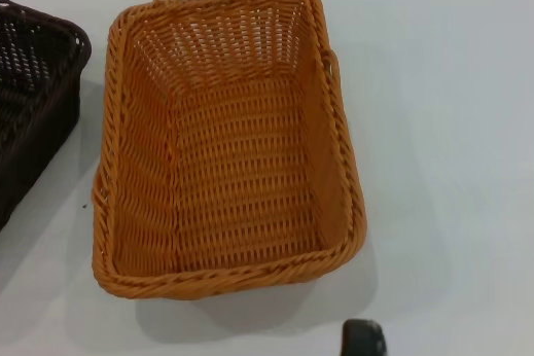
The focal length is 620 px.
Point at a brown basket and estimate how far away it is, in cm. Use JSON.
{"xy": [227, 146], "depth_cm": 59.2}
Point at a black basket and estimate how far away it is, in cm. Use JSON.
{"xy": [11, 106], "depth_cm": 64.6}
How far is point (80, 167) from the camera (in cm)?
60.2
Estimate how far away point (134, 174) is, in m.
0.52
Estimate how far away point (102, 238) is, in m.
0.46
